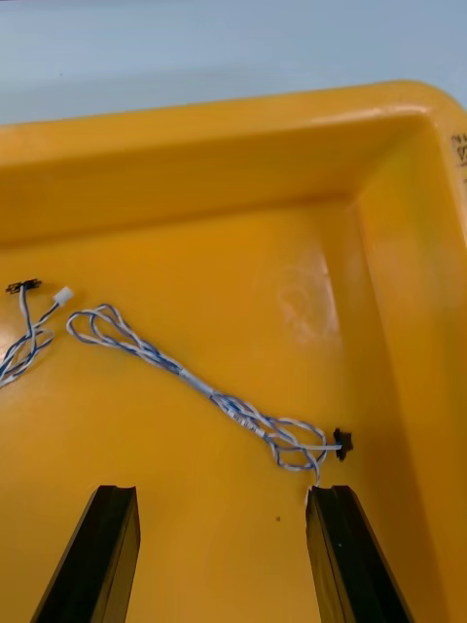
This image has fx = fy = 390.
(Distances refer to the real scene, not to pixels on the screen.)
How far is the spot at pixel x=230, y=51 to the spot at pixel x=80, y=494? 25.1cm
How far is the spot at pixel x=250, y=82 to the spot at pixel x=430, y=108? 10.9cm
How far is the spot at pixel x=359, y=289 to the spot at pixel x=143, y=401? 12.7cm
